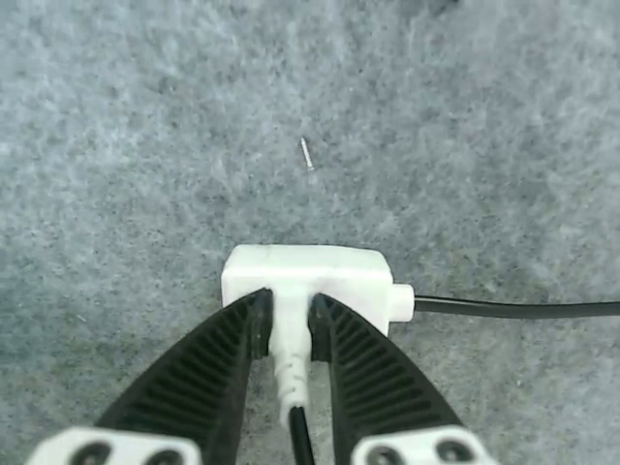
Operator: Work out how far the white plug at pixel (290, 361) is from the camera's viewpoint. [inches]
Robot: 4.6 in.
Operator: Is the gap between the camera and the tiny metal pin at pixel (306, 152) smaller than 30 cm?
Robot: Yes.
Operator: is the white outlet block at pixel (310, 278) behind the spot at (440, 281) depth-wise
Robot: No.
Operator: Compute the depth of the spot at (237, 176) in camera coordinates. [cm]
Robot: 13.4 cm.
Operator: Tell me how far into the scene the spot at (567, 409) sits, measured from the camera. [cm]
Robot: 16.2 cm.
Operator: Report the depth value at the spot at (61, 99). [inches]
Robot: 4.9 in.
